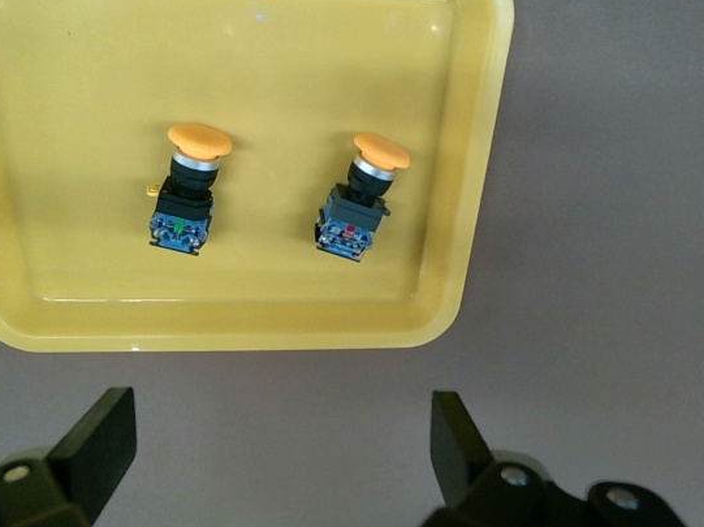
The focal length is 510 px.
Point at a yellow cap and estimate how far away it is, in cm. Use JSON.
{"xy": [202, 143], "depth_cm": 30.0}
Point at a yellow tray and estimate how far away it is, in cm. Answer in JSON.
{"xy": [63, 40], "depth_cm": 29.6}
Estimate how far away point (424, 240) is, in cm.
37.2
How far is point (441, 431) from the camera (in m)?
0.135
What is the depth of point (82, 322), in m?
0.356
